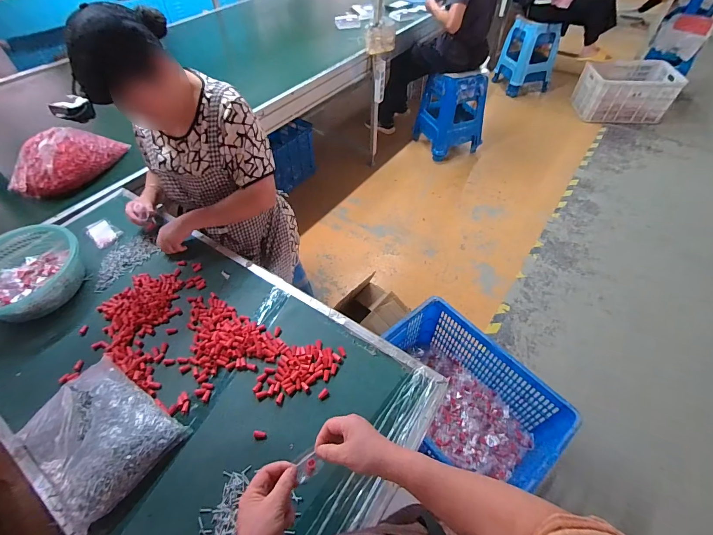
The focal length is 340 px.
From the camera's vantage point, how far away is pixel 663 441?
55.52 inches

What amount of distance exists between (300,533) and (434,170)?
2.354 meters

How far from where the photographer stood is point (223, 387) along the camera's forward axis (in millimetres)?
727

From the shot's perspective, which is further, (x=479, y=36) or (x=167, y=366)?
(x=479, y=36)

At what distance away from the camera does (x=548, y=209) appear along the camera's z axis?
2194mm

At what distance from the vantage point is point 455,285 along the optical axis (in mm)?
1856

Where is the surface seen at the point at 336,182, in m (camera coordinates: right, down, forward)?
(-0.148, -0.606, 2.441)

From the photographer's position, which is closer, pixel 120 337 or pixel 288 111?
pixel 120 337

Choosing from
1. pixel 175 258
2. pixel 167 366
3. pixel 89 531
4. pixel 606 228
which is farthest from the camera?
pixel 606 228

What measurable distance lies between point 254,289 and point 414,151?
211.4 centimetres

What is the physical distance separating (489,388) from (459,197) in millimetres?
1341

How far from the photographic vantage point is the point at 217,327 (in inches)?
31.65

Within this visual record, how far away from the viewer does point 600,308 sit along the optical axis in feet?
5.794

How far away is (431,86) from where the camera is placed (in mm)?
2360

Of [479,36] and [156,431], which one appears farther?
[479,36]

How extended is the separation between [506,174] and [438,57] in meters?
0.910

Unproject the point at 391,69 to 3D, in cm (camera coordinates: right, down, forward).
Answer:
(25.5, -144.5, 249.3)

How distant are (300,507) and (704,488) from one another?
1.584 m

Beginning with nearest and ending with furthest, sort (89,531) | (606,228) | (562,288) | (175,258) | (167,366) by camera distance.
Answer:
(89,531)
(167,366)
(175,258)
(562,288)
(606,228)

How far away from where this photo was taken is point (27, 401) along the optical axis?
72.2 centimetres

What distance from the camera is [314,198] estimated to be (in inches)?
95.91

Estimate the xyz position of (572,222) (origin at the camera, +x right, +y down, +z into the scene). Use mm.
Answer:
(1315, -276, 2123)

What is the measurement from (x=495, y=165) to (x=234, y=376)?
2377 mm
